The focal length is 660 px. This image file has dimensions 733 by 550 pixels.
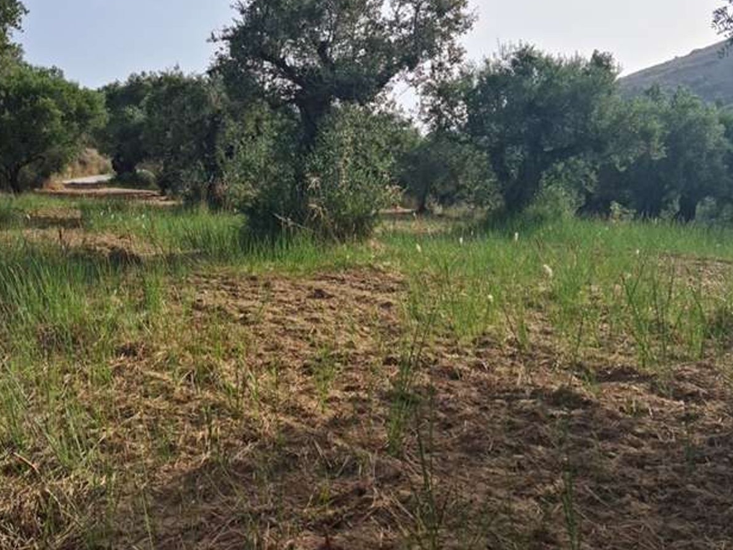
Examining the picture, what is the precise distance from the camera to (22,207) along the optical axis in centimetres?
1233

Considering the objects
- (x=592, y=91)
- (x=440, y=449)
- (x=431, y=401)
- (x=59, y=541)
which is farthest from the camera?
(x=592, y=91)

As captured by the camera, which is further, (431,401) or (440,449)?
(431,401)

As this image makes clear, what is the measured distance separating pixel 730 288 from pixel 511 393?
2883 mm

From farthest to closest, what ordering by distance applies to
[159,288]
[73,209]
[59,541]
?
1. [73,209]
2. [159,288]
3. [59,541]

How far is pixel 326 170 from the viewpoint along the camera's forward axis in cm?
840

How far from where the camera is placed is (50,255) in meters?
5.70

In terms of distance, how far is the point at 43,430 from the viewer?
2.59m

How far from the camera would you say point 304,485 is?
2.29m

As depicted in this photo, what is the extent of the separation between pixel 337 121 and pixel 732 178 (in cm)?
2071

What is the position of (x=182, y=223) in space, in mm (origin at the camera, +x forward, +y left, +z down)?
(8636, 2447, -684)

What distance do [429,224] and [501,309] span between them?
9.01 meters

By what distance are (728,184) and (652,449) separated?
26064 millimetres

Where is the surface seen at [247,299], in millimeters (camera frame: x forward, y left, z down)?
(4846, 888, 182)

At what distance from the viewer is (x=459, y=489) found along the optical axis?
222 cm

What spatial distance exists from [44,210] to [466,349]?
35.0ft

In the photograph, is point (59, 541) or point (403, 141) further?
point (403, 141)

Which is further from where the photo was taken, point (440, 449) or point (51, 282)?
point (51, 282)

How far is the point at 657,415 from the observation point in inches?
112

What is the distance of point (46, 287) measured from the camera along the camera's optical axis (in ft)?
13.6

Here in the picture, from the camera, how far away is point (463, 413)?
286 cm

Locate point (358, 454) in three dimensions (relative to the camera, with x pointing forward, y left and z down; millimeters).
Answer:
(2480, 32, 679)

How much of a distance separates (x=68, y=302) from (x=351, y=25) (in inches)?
390
